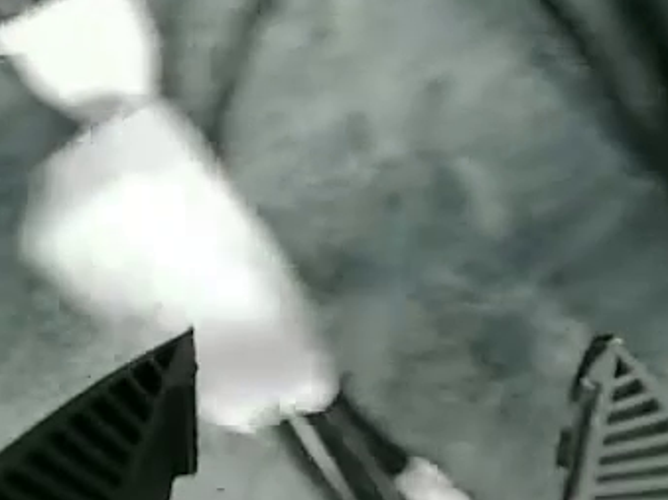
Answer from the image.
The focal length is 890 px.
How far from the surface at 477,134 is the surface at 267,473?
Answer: 3.0 inches or so.
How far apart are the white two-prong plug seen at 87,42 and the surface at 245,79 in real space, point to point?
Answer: Around 1.1 inches, point to point.
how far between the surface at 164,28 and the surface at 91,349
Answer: roughly 2.4 inches
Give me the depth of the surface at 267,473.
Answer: Estimated at 6.9 inches.
